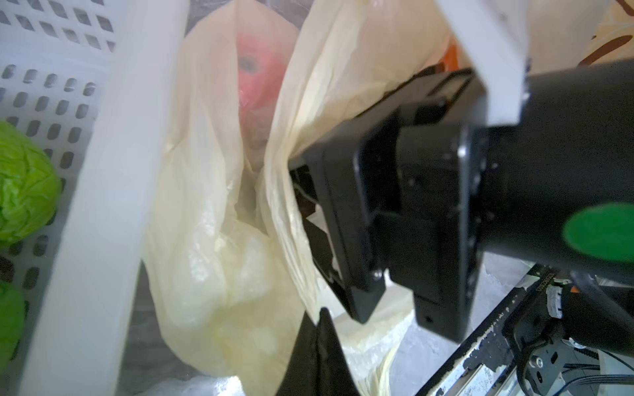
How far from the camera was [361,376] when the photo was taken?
0.451ft

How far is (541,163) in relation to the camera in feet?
0.177

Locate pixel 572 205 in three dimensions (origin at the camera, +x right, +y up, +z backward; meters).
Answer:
(0.060, -0.002, -0.052)

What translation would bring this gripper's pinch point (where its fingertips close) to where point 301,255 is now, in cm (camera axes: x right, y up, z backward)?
(-0.6, 2.7, 0.3)

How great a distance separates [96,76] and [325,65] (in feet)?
0.553

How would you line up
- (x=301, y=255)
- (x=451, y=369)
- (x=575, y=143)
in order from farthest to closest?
(x=451, y=369)
(x=301, y=255)
(x=575, y=143)

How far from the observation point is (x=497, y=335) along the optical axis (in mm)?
237

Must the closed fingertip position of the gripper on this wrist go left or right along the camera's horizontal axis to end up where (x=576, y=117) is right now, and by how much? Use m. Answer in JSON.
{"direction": "right", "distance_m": 0.060}

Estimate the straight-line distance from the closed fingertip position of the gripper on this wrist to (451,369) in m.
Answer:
0.200

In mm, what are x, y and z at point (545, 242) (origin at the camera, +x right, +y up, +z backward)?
(61, -11, -58)

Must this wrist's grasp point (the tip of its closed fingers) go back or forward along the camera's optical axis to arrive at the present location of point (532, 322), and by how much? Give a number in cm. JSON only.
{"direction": "forward", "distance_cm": 15.2}

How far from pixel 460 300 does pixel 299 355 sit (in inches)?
1.93

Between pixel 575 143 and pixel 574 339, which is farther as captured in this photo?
pixel 574 339

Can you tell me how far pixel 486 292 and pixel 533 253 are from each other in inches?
9.41

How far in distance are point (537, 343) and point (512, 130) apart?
0.314 metres

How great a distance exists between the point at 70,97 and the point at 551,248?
24.4 cm

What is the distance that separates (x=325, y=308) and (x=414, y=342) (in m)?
0.163

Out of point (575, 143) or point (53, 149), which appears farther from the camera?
point (53, 149)

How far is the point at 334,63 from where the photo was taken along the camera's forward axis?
8.4 cm

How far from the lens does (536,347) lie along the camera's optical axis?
23.6cm

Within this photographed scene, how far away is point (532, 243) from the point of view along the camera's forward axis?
6.1 centimetres

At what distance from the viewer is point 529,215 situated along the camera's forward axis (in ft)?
0.189

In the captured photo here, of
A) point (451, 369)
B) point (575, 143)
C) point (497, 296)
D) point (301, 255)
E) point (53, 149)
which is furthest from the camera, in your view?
point (497, 296)

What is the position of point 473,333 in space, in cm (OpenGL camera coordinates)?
(16.2, -13.3, -22.8)

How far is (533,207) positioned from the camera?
0.186 feet

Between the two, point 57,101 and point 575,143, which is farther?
point 57,101

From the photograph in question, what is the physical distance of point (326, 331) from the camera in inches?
3.06
